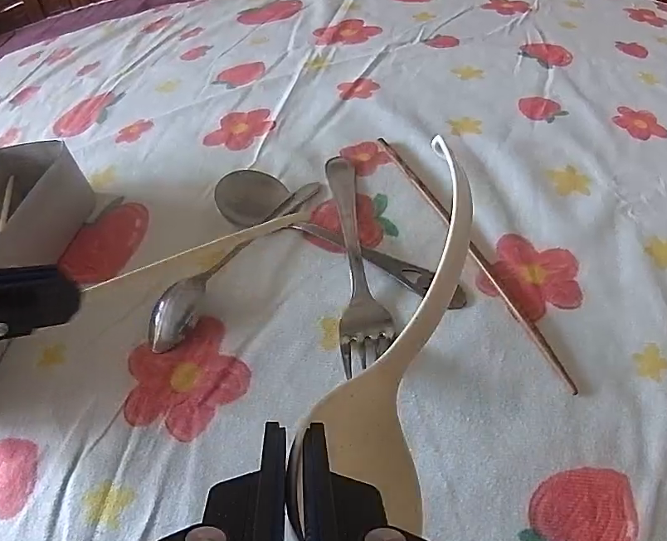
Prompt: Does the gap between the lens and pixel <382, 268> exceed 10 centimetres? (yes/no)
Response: yes

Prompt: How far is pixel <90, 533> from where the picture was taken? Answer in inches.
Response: roughly 7.5 inches

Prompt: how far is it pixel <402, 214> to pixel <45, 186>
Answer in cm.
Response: roughly 22.9 centimetres

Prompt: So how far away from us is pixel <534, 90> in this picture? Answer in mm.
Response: roughly 361 millimetres

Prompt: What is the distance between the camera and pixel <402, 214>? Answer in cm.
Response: roughly 29.1 centimetres

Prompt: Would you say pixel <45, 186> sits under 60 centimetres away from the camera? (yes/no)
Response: yes

